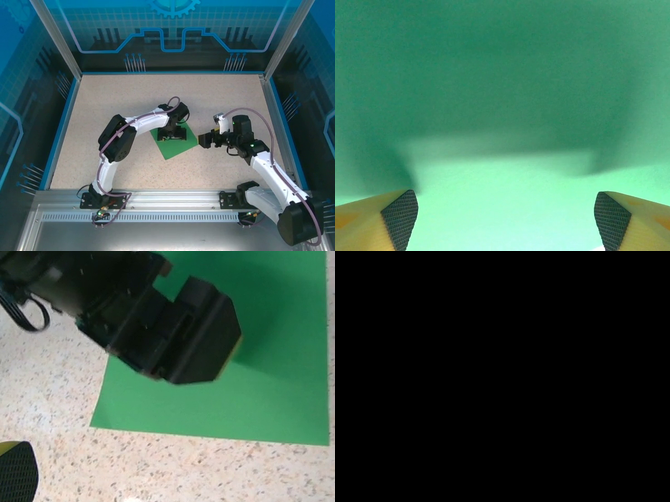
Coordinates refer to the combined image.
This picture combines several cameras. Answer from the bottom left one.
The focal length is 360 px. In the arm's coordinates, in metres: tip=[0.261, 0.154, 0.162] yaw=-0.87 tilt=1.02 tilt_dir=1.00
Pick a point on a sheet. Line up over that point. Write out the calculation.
Sheet: at (281, 333)
Where the gripper would land: (313, 490)
Offset right in the image ≈ -0.007 m
Offset up in the image ≈ 0.108 m
Image right, in the arm's axes = (cos(yaw), sin(yaw)) = (cos(-0.87), sin(-0.87)) = (0.645, -0.764)
Image up, in the arm's axes = (-sin(yaw), cos(yaw)) = (0.764, 0.645)
Move = offset right · image right + offset up · image up = -0.007 · (0.645, -0.764) + 0.108 · (0.764, 0.645) = (0.078, 0.075) m
Goal = tip + move = (0.261, 0.154) + (0.078, 0.075) = (0.339, 0.229) m
Length of the move = √(0.078² + 0.075²) = 0.108 m
Lined up before the move (within 0.02 m)? 0.108 ≥ 0.02, so no
